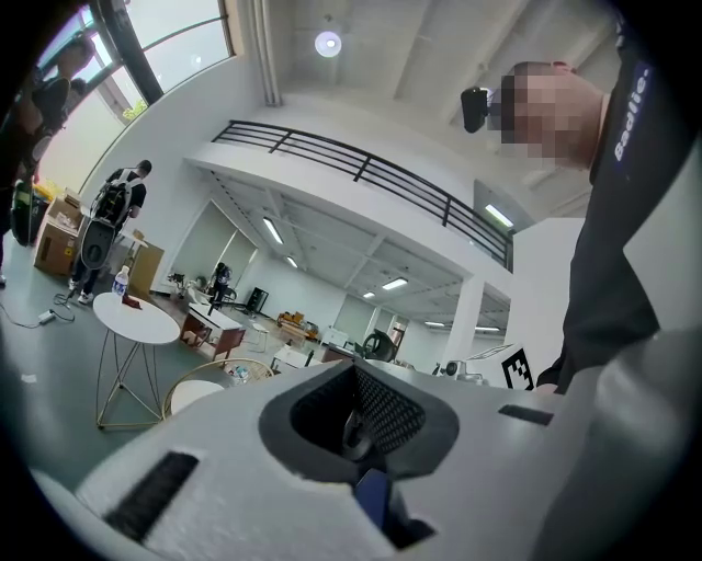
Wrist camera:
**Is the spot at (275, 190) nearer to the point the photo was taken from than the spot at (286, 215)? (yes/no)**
yes

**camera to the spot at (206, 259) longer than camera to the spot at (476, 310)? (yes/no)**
yes

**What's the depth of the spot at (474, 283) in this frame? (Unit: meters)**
approx. 2.00 m

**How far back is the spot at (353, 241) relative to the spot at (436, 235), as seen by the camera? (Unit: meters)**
approx. 1.21 m

